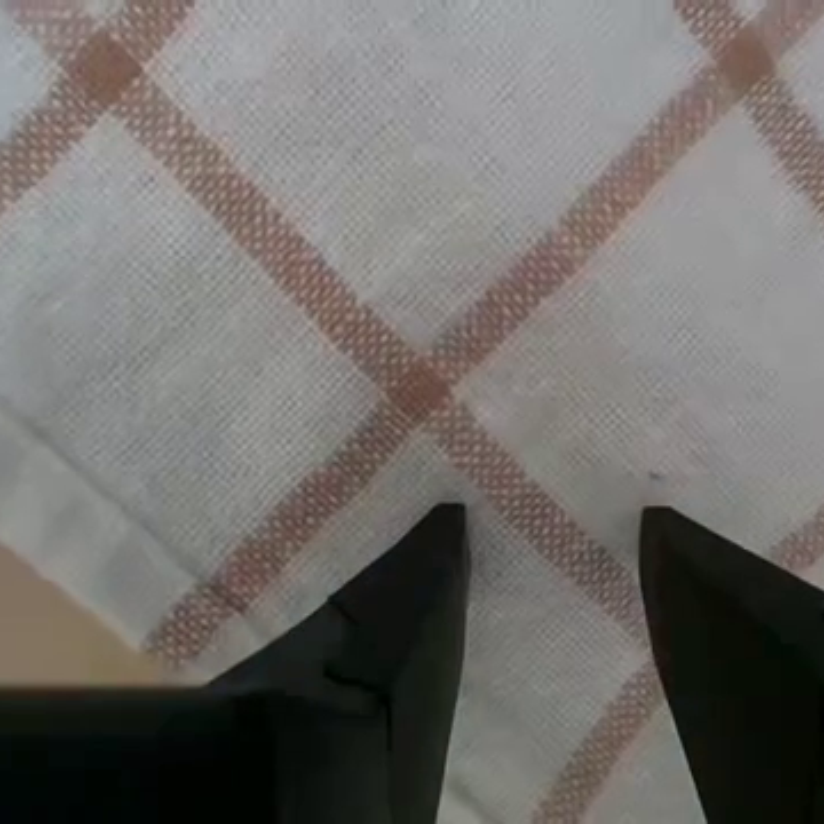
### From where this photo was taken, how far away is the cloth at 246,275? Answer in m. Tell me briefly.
Somewhere near 0.10 m.

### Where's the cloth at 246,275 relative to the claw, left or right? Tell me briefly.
Left.

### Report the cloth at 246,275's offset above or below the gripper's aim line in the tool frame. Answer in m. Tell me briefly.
That's 0.04 m up, gripper frame.

